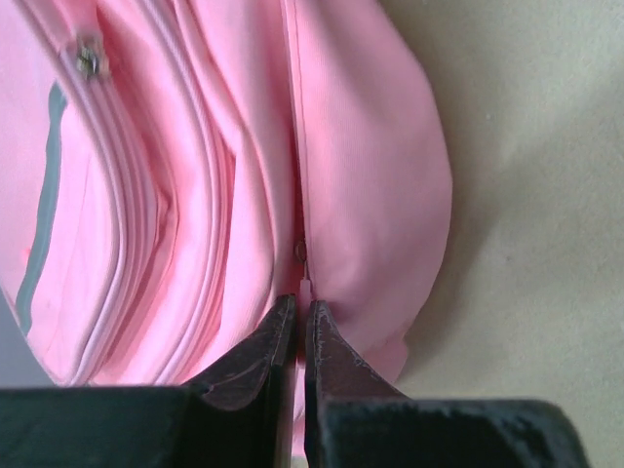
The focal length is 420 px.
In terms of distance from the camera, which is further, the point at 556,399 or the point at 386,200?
the point at 556,399

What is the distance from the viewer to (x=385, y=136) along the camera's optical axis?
14.4 cm

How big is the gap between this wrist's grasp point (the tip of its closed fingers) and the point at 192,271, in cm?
4.6

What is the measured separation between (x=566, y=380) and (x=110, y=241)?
204 millimetres

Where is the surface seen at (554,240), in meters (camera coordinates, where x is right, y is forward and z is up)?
(0.102, 0.173, -0.003)

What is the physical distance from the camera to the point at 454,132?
0.188 m

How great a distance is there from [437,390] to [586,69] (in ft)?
0.560

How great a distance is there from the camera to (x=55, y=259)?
0.676 ft

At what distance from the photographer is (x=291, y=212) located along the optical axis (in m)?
0.145

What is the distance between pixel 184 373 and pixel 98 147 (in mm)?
95

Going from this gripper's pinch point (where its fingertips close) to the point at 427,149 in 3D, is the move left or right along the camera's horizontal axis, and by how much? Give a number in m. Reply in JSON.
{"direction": "right", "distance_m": 0.047}

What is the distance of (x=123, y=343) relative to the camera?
188mm

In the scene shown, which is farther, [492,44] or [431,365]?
[431,365]

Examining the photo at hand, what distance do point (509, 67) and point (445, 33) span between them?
0.105 ft

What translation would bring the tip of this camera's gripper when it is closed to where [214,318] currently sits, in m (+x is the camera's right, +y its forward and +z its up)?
(-0.035, 0.015, -0.007)

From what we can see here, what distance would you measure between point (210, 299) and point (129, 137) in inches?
2.72

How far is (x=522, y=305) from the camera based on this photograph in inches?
7.43

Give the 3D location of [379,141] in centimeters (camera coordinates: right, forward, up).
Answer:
(2.3, 14.2, 3.1)

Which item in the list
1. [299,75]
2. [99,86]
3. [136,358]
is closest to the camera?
[299,75]

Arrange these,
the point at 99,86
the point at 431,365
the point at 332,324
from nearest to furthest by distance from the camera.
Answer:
the point at 332,324 < the point at 99,86 < the point at 431,365

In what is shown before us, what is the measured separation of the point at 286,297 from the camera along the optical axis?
136 mm

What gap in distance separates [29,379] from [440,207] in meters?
0.530

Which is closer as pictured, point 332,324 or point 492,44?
point 332,324

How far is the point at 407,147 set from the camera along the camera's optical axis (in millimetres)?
152

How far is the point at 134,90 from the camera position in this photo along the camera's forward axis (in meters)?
0.163

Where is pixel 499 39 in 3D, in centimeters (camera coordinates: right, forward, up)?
(7.6, 16.6, 7.8)

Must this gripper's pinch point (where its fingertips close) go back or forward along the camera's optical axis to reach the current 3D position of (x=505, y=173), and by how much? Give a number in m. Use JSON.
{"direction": "forward", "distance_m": 0.030}
